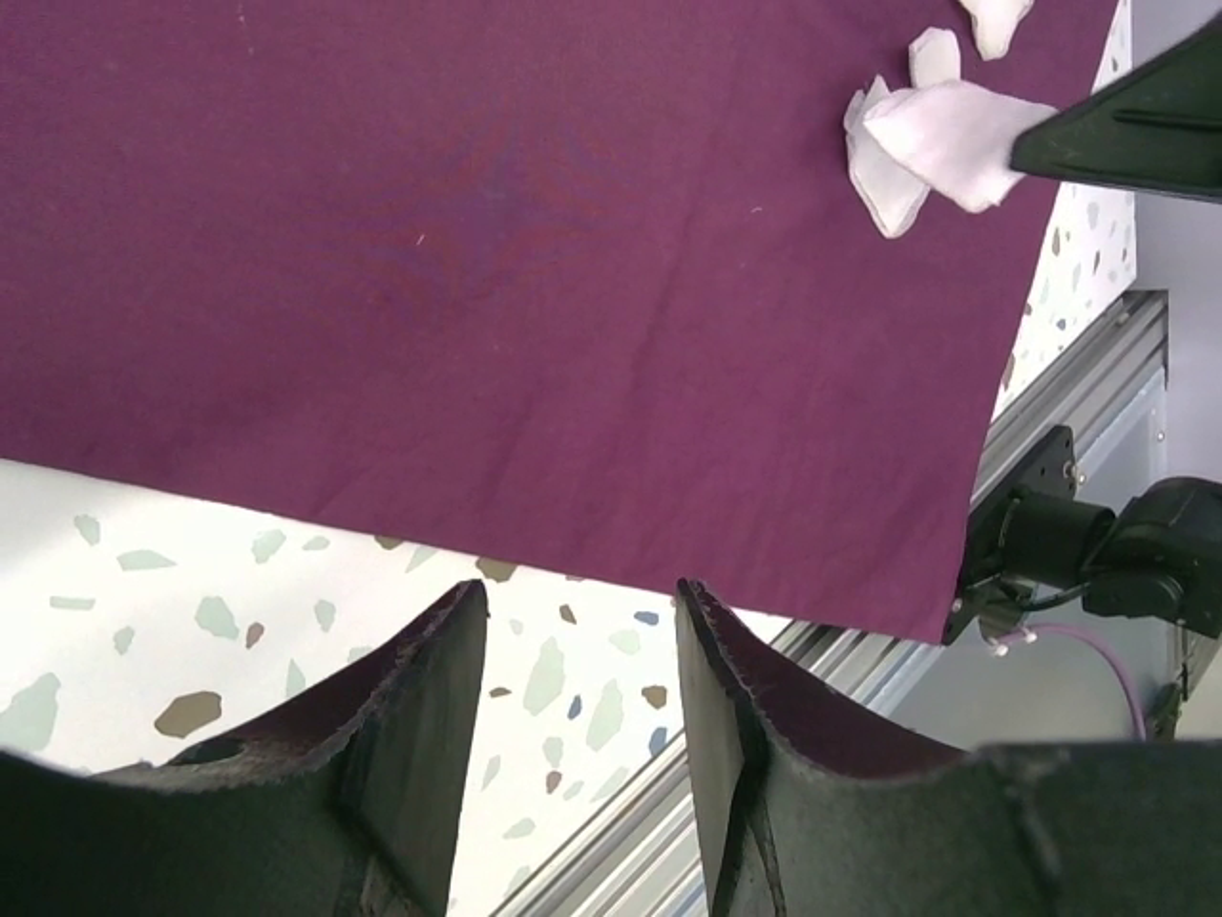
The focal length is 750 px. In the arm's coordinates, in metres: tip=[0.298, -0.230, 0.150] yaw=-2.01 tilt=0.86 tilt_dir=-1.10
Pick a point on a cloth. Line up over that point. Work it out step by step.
Cloth: pixel (527, 281)
Where the gripper would land: (367, 469)
Gap right in the image ~ 0.064 m
Gap up in the image ~ 0.064 m
Image right, in the arm's axes = (cos(yaw), sin(yaw)) = (cos(-2.01), sin(-2.01)) = (-0.425, -0.905)
Image up, in the arm's axes = (-sin(yaw), cos(yaw)) = (0.905, -0.425)
Move = gap right * image right + gap up * image up = 0.064 * (-0.425, -0.905) + 0.064 * (0.905, -0.425) = (0.031, -0.085) m
Goal = tip + move = (0.298, -0.230) + (0.031, -0.085) = (0.329, -0.315) m
Distance to move = sqrt(0.031**2 + (-0.085)**2) = 0.090 m
Lined up to begin with (within 0.02 m)? 0.090 >= 0.02, so no
